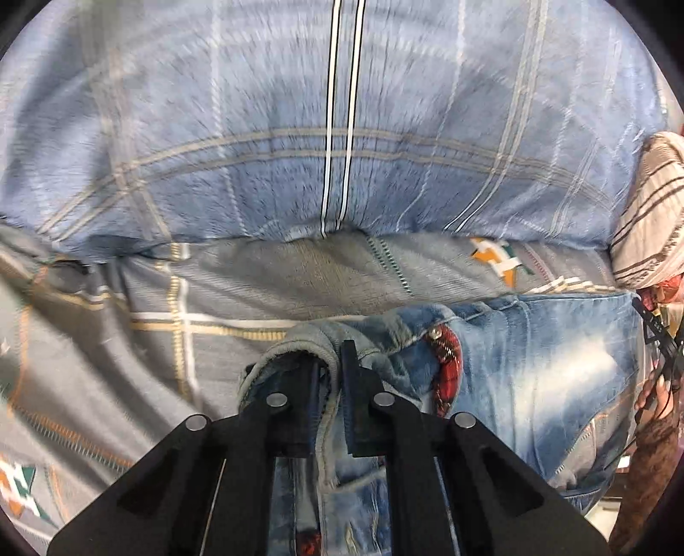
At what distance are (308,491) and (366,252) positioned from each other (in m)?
0.192

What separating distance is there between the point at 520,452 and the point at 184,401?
28.3cm

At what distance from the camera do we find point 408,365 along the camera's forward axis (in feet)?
0.542

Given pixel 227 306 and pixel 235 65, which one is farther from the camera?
pixel 227 306

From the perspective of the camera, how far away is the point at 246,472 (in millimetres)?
47

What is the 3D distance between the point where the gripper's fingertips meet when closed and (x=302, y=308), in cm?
6.9

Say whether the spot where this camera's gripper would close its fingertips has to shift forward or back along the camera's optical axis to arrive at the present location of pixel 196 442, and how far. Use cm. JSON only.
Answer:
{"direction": "back", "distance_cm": 7.6}

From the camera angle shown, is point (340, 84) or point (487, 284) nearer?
point (340, 84)

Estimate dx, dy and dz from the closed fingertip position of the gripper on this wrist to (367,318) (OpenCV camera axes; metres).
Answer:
(0.025, -0.008, 0.050)

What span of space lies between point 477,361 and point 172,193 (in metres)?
0.258

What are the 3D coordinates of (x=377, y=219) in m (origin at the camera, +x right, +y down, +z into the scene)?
(0.039, -0.051, 0.218)

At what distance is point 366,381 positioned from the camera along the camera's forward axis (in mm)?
90

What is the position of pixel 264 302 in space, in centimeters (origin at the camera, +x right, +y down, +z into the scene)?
(-5.0, 1.7, 19.3)

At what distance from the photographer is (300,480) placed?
0.138 meters

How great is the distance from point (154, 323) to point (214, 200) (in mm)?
111

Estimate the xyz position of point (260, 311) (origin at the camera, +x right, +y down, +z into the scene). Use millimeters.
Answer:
(-53, 23, 191)

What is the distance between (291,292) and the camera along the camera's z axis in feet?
0.653

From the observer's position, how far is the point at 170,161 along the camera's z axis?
13.4 cm

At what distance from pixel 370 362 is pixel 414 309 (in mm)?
58

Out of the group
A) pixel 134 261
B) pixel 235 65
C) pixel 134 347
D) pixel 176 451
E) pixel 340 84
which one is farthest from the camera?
pixel 134 261

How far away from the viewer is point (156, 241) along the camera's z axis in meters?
0.183

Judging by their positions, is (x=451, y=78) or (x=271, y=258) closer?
(x=451, y=78)

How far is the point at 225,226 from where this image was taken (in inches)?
7.48

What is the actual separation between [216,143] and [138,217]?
8.3 centimetres

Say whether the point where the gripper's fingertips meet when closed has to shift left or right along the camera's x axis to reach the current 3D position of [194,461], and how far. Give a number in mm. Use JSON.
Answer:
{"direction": "left", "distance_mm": 34}

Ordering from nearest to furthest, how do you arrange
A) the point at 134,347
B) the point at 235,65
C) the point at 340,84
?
1. the point at 235,65
2. the point at 340,84
3. the point at 134,347

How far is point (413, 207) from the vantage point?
0.701 feet
